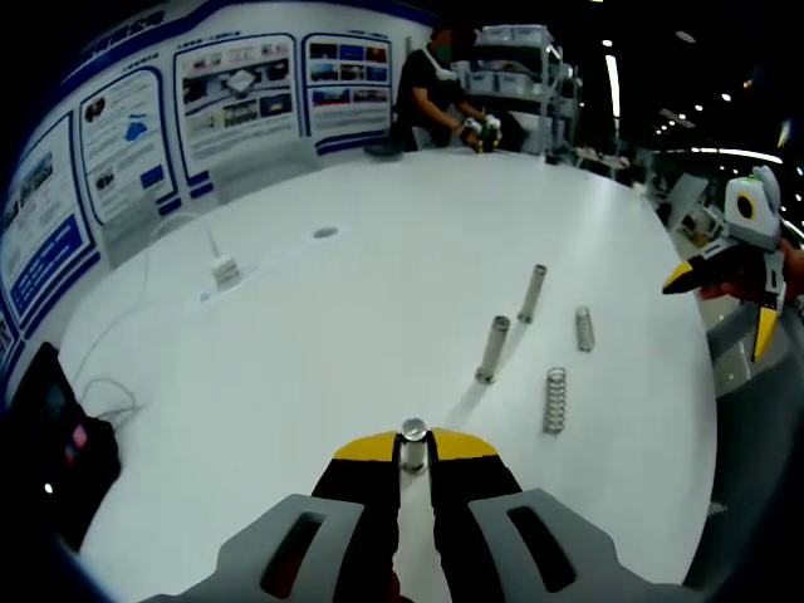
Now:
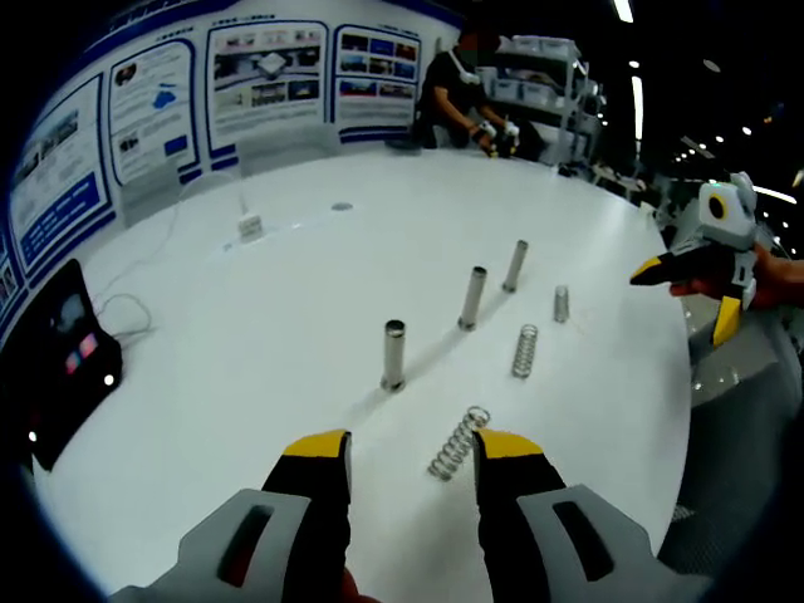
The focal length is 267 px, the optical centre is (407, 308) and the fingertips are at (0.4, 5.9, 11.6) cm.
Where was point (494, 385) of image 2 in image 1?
[526, 447]
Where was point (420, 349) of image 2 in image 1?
[436, 417]
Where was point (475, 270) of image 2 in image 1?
[496, 321]
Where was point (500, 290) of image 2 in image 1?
[517, 322]
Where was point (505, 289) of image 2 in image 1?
[522, 319]
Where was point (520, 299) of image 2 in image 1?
[538, 327]
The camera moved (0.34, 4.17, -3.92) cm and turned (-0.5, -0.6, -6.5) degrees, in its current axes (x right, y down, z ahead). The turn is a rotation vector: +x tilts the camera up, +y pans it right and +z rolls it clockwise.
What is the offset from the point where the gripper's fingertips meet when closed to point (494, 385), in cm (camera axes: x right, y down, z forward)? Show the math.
Match in image 1: (526, 447)
Lens distortion: too large to triangulate
Depth ≈ 18.5 cm
Right of the camera ≈ 6.5 cm
Down from the camera ≈ 5.7 cm
Offset = (right, down, depth) - fingertips = (6.5, 5.7, 18.5) - (0.4, 5.9, 11.6) = (6.1, -0.2, 6.9) cm
Between the fingers? no
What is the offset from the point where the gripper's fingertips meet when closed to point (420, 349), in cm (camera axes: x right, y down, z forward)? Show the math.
Match in image 1: (436, 417)
Lens distortion: too large to triangulate
Depth ≈ 20.9 cm
Right of the camera = (x - centre x) × depth / focal length = (420 - 407) × 20.9 / 267 = 1.0 cm
Down from the camera = (y - centre y) × depth / focal length = (349 - 308) × 20.9 / 267 = 3.2 cm
Offset = (right, down, depth) - fingertips = (1.0, 3.2, 20.9) - (0.4, 5.9, 11.6) = (0.6, -2.7, 9.3) cm
Between the fingers? no
